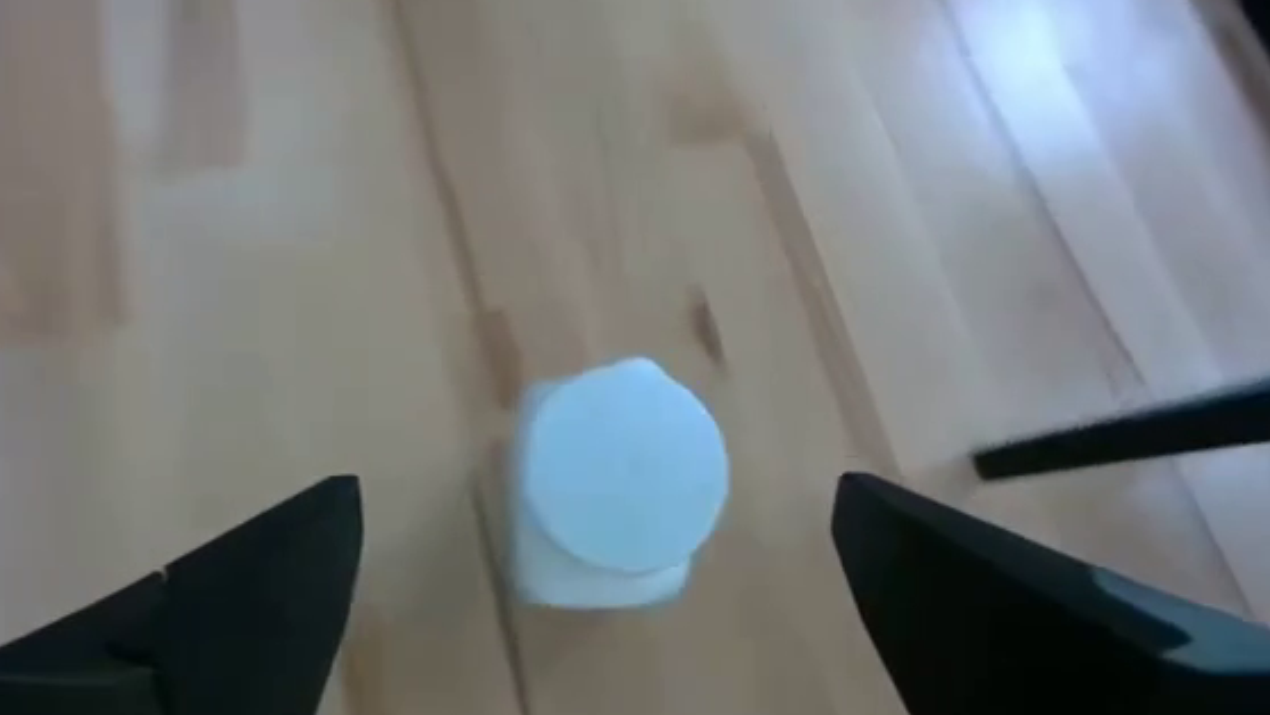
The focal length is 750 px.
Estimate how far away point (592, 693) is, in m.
0.20
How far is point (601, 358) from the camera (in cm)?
23.1
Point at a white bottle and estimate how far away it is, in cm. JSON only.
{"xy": [620, 477], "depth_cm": 13.3}
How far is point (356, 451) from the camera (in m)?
0.21
